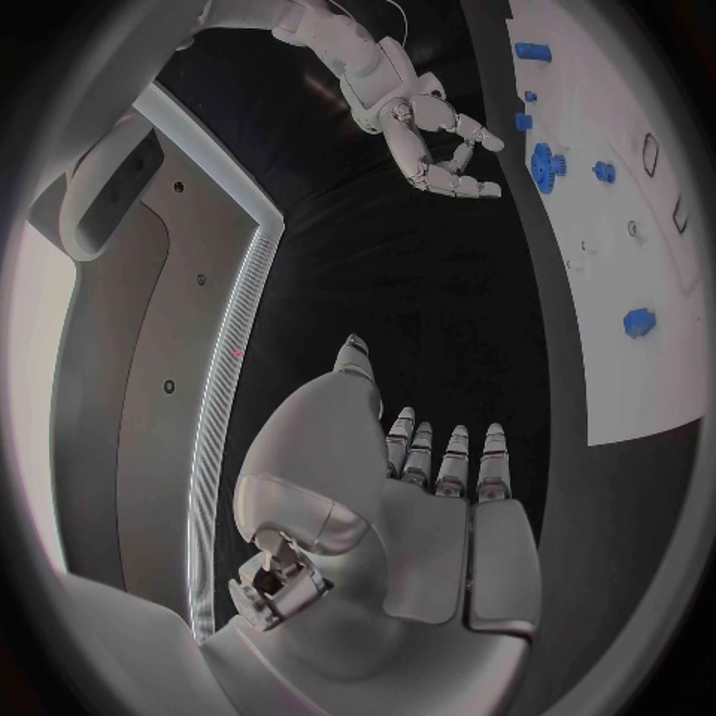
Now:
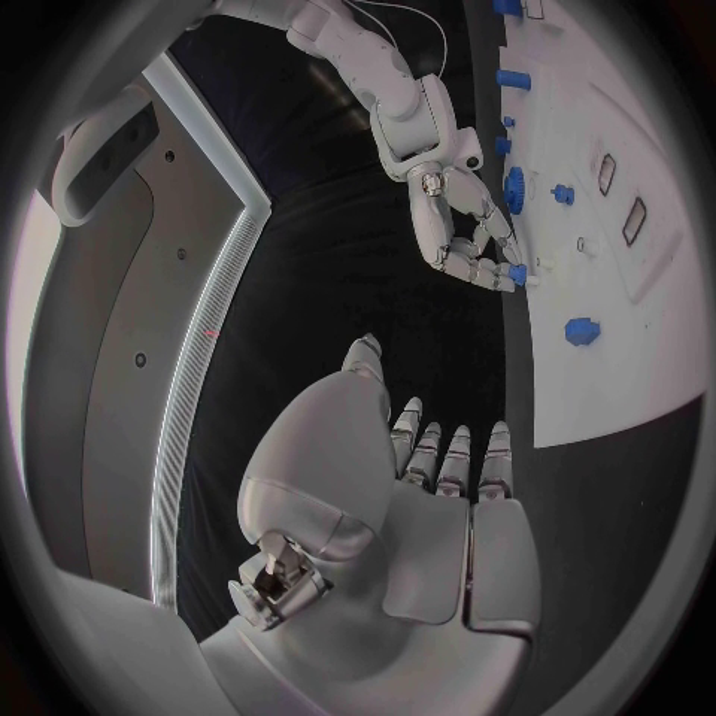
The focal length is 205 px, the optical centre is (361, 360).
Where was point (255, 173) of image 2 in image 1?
[265, 191]
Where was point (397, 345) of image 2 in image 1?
[428, 345]
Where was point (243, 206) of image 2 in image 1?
[257, 225]
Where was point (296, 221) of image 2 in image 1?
[311, 232]
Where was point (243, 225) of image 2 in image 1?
[259, 244]
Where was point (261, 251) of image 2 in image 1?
[280, 266]
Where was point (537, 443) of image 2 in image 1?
[591, 441]
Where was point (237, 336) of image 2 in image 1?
[263, 353]
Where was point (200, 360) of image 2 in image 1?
[228, 380]
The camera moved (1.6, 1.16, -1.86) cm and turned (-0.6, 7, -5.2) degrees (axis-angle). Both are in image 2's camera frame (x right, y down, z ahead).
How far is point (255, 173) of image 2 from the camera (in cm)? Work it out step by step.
Same point in image 1: (265, 191)
Lens distortion: too large to triangulate
Depth by eye ≈ 122.8 cm
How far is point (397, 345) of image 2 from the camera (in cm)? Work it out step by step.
Same point in image 1: (428, 345)
Lens distortion: small
Without the rotation = (428, 345) rotated by (0.6, -7, 5.2) degrees = (402, 348)
Shift in x = 402 − 397 = 5 px, too small to triangulate
Depth by eye ≈ 65.1 cm
